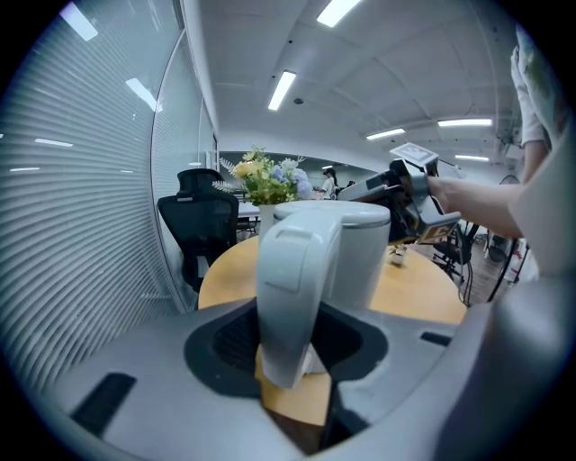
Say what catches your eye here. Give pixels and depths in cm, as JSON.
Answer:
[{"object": "black chair", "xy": [202, 225], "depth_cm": 69.1}]

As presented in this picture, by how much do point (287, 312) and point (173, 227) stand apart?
2.959 feet

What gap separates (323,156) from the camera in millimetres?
3698

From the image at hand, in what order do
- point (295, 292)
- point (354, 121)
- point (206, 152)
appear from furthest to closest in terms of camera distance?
point (354, 121) > point (206, 152) > point (295, 292)

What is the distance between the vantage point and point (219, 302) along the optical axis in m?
0.308

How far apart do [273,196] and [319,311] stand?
11.24 inches

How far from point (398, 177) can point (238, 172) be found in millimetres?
322

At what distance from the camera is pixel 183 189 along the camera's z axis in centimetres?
69.0

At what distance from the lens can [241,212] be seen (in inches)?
62.96

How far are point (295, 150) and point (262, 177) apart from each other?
12.426ft

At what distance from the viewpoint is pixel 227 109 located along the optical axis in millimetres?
2485

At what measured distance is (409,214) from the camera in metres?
0.166

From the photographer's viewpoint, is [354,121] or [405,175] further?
[354,121]

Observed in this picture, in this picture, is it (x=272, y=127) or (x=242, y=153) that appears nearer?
(x=272, y=127)

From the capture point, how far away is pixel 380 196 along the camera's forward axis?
0.625ft

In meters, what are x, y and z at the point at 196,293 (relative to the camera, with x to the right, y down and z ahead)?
(-0.852, 0.601, 1.069)

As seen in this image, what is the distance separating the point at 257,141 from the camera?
308.7 centimetres

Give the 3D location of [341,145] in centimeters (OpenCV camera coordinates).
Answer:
(170.7, -267.2, 368.6)
